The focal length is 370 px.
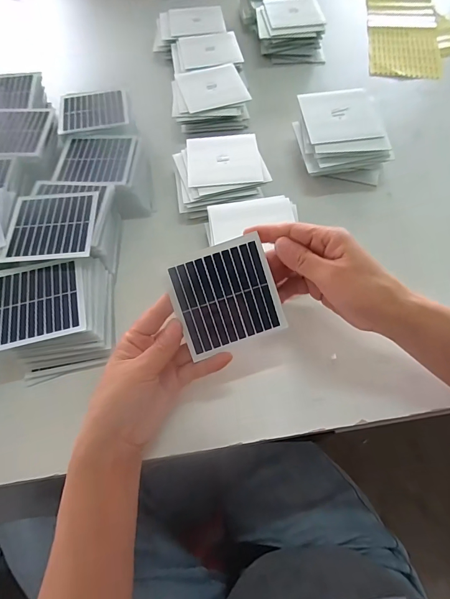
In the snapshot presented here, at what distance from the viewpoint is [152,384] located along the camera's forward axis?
306 millimetres

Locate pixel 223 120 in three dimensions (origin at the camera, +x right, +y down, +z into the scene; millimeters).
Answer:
(-3, -255, 516)

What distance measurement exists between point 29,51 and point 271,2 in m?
0.52

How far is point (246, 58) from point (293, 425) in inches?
23.84

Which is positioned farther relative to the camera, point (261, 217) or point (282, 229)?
point (261, 217)

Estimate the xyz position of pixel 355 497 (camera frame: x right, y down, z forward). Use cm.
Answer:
(17.3, 26.3, 48.7)

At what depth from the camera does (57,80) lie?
727 millimetres

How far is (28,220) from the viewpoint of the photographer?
15.47 inches

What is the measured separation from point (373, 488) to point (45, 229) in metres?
1.03

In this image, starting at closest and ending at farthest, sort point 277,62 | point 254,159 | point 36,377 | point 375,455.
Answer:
point 36,377, point 254,159, point 277,62, point 375,455

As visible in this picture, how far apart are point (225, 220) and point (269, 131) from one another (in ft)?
0.73

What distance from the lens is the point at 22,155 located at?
45.1 centimetres

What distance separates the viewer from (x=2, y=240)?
0.38 m

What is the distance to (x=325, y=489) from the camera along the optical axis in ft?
1.55

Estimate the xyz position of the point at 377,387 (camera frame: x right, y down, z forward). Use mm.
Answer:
(144, 83, 345)

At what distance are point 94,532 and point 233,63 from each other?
605 millimetres

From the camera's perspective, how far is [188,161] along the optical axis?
0.46 metres

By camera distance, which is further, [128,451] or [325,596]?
[325,596]

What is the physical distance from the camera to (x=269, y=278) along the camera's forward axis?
1.052ft

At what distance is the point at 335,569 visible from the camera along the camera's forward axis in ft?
1.31

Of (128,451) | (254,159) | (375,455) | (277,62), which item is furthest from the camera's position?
(375,455)

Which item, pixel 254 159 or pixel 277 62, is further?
pixel 277 62

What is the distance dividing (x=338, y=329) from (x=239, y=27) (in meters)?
0.62
